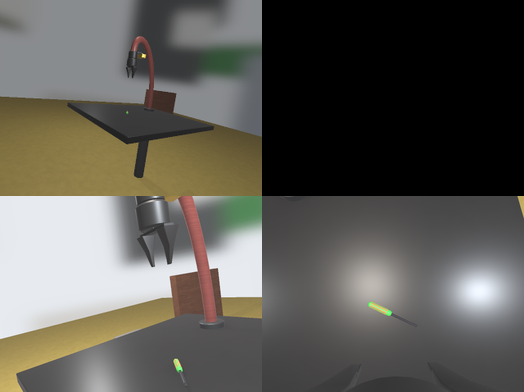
how about the spot at pixel (503,294), is it farther than 0.78 meters from the camera
(yes/no)
No
How far is the screwdriver at (388,312) from me, looking through this camera, in metres? Number only.
0.368
Depth to the spot at pixel (452,226), please. I need it in metres. Number only.
0.382
For this image, determine the depth of the spot at pixel (344,302). I need it in metres. Number only.
0.382
Estimate how far from the lens the spot at pixel (271,388) is. I need it in metres. Number only.
0.381
How far is the spot at pixel (413,271) from where the picture was taken, in metres? Number only.
0.382
